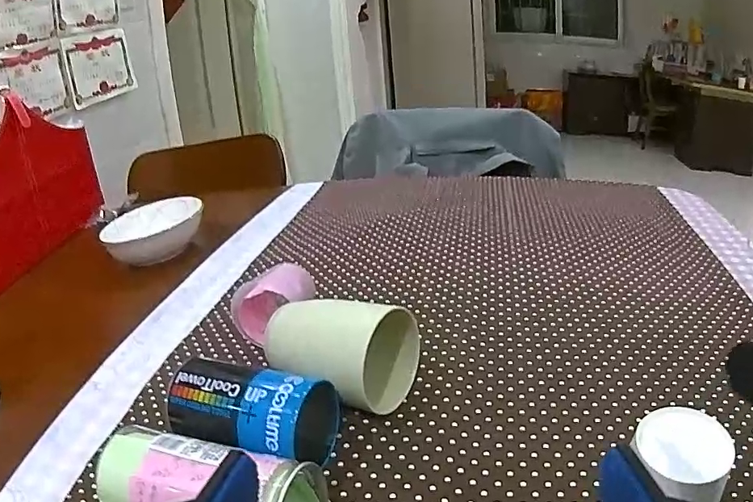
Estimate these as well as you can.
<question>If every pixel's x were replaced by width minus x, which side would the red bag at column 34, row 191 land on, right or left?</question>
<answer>right</answer>
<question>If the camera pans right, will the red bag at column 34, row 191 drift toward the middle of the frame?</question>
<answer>no</answer>
